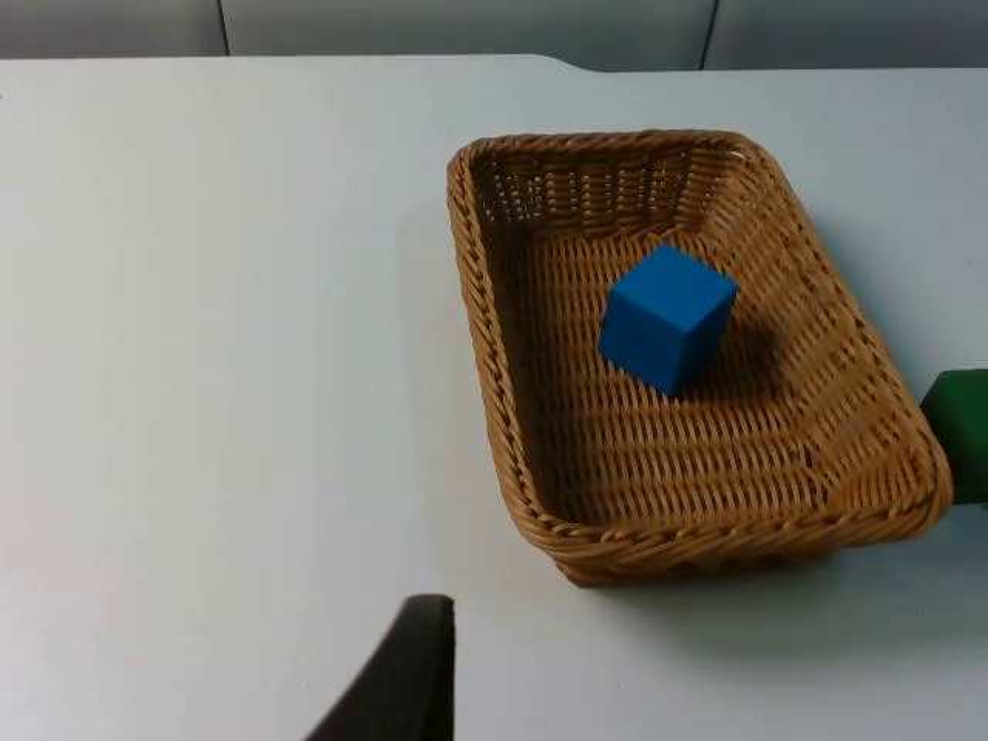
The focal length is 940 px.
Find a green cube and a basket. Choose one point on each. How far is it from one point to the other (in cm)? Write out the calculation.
Green cube: at (954, 405), depth ≈ 47.2 cm
Basket: at (797, 454), depth ≈ 49.2 cm
Offset across the image ≈ 7.5 cm
Depth offset = 49.2 - 47.2 = 2.0 cm
Straight-line distance = √(offset across the image² + depth offset²) = √(7.5² + 2.0²) = 7.8 cm
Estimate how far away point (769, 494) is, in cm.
47.5
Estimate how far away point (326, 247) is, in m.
0.596
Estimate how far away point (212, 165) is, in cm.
64.3
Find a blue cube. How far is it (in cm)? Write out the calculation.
Location: (667, 312)
Edges: (633, 373), (695, 261)
Apparent size = √((695 - 633)² + (373 - 261)²) = 128 px
Physical size ≈ 6.8 cm
Depth = focal length · physical size / apparent size = 940 · 6.8 / 128 = 49.9 cm
